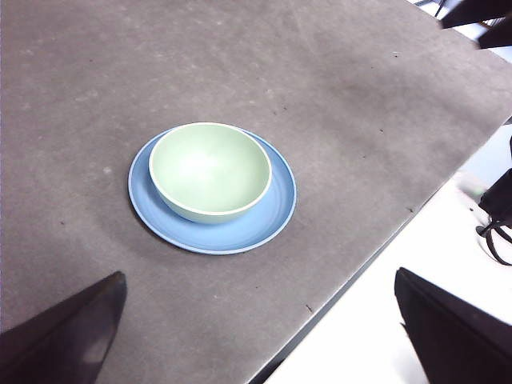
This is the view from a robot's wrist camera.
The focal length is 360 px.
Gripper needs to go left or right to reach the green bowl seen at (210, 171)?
left
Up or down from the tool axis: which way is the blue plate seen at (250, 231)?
down
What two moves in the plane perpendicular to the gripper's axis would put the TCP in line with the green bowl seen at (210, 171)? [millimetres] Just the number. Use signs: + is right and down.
[-67, 66]
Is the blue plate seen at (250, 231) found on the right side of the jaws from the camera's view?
No
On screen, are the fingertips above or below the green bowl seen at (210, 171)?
Below
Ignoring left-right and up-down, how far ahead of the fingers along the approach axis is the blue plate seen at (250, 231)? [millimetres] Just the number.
276
